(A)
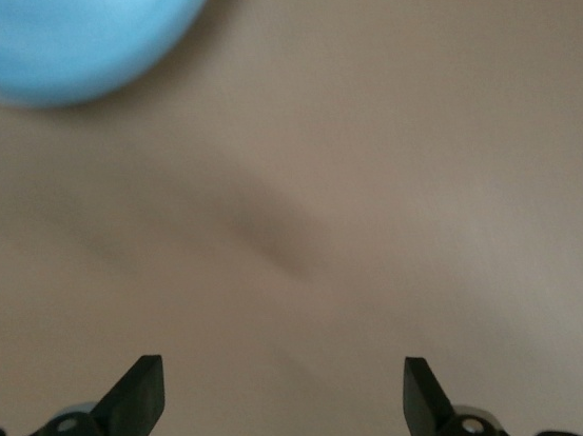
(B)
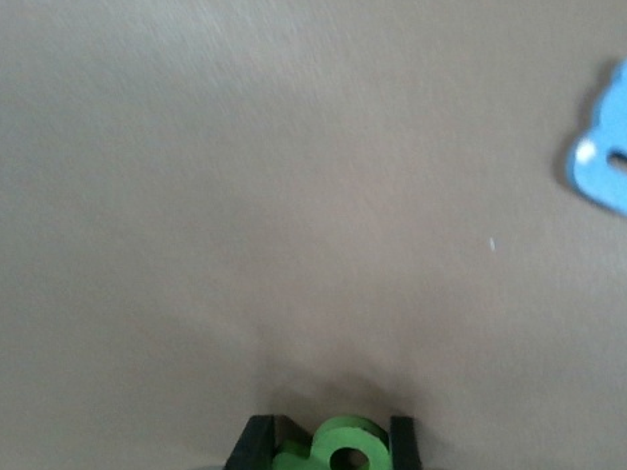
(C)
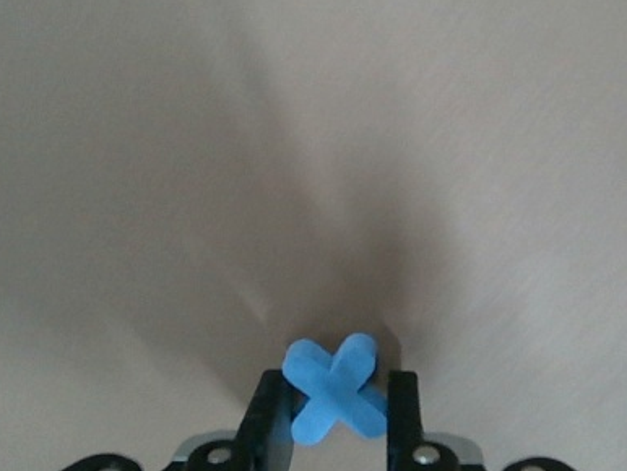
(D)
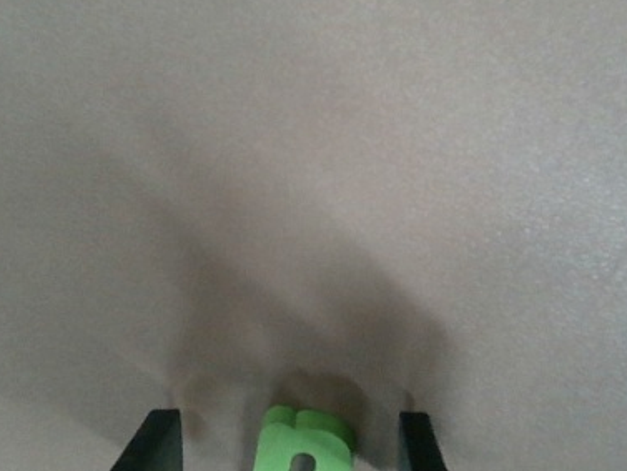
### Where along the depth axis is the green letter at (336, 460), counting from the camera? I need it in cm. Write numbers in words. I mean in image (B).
fifteen centimetres

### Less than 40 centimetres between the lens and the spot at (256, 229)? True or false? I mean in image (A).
true

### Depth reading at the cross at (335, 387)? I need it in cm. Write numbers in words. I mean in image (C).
fifteen centimetres

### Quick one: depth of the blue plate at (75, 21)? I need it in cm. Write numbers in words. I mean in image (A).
twenty-one centimetres

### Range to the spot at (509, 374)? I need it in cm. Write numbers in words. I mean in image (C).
sixteen centimetres

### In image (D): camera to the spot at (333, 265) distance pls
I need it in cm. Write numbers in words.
fifteen centimetres

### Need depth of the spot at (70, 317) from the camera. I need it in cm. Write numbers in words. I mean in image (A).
twenty-five centimetres

